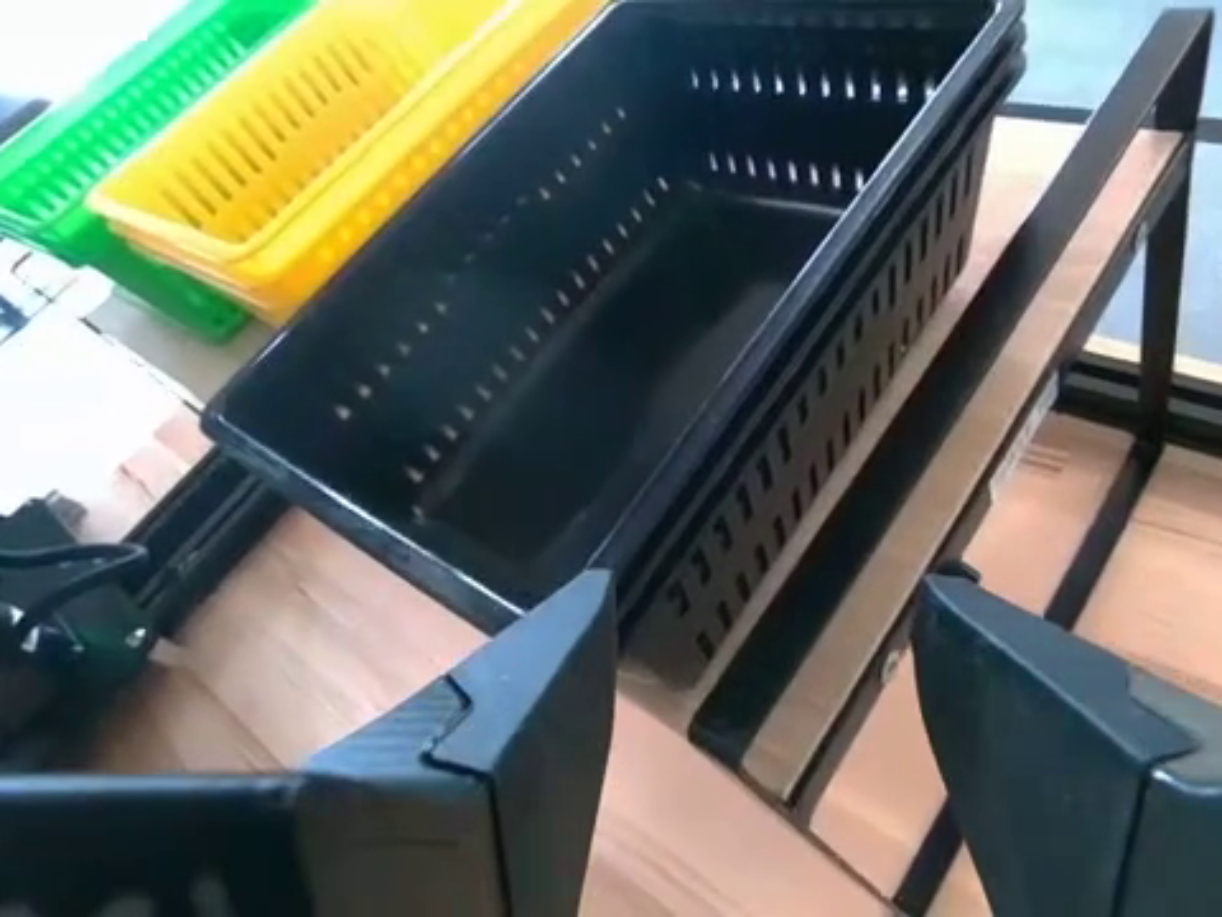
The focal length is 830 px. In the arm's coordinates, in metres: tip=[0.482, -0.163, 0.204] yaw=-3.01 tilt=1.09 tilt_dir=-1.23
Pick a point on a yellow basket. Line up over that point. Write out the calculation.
Yellow basket: pixel (288, 164)
Spot straight below the gripper: (968, 911)
Gap right in the image: about -0.174 m
Gap up in the image: about 0.219 m
Image right, in the arm's axes = (cos(yaw), sin(yaw)) = (cos(-3.01), sin(-3.01)) = (-0.991, -0.131)
Image up, in the arm's axes = (-sin(yaw), cos(yaw)) = (0.131, -0.991)
Move = gap right * image right + gap up * image up = -0.174 * (-0.991, -0.131) + 0.219 * (0.131, -0.991) = (0.201, -0.194) m
Target = tip + move = (0.482, -0.163) + (0.201, -0.194) = (0.683, -0.357) m
Distance to move = sqrt(0.201^2 + (-0.194)^2) = 0.279 m
Lined up to begin with (within 0.02 m)? 0.279 >= 0.02, so no
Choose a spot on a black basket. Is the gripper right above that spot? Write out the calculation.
Black basket: pixel (566, 390)
Spot straight below the gripper: (968, 911)
Gap right in the image: about -0.065 m
Gap up in the image: about 0.099 m
Image right, in the arm's axes = (cos(yaw), sin(yaw)) = (cos(-3.01), sin(-3.01)) = (-0.991, -0.131)
Image up, in the arm's axes = (-sin(yaw), cos(yaw)) = (0.131, -0.991)
Move = gap right * image right + gap up * image up = -0.065 * (-0.991, -0.131) + 0.099 * (0.131, -0.991) = (0.077, -0.090) m
Target = tip + move = (0.482, -0.163) + (0.077, -0.090) = (0.559, -0.253) m
Distance to move = sqrt(0.077^2 + (-0.090)^2) = 0.118 m
Lined up (within 0.02 m)? 0.118 >= 0.02, so no
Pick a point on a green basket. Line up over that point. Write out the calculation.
Green basket: pixel (24, 192)
Spot straight below the gripper: (968, 911)
Gap right in the image: about -0.306 m
Gap up in the image: about 0.244 m
Image right, in the arm's axes = (cos(yaw), sin(yaw)) = (cos(-3.01), sin(-3.01)) = (-0.991, -0.131)
Image up, in the arm's axes = (-sin(yaw), cos(yaw)) = (0.131, -0.991)
Move = gap right * image right + gap up * image up = -0.306 * (-0.991, -0.131) + 0.244 * (0.131, -0.991) = (0.335, -0.202) m
Target = tip + move = (0.482, -0.163) + (0.335, -0.202) = (0.817, -0.365) m
Distance to move = sqrt(0.335^2 + (-0.202)^2) = 0.391 m
Lined up to begin with (within 0.02 m)? 0.391 >= 0.02, so no
